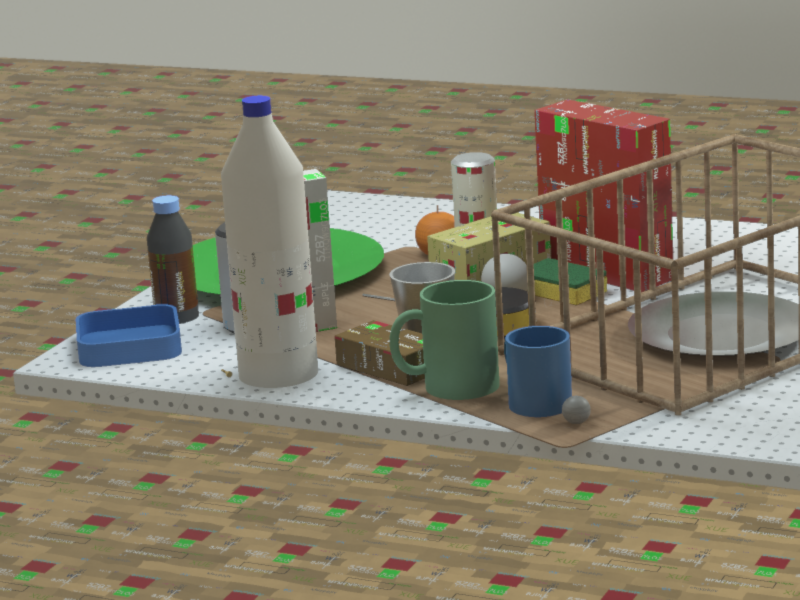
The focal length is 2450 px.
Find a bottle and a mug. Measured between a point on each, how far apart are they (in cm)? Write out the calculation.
Bottle: pixel (172, 260), depth: about 284.3 cm
Mug: pixel (454, 339), depth: about 256.1 cm
Gap across the image: about 33.3 cm
Depth gap = 284.3 - 256.1 = 28.2 cm
Distance = sqrt(gap across the image^2 + depth gap^2) = sqrt(33.3^2 + 28.2^2) = 43.6 cm
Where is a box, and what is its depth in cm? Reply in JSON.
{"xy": [596, 153], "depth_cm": 286.4}
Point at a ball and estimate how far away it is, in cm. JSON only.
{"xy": [576, 409], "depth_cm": 248.3}
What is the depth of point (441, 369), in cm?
257.8
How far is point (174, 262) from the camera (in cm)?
284.4
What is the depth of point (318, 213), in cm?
276.6
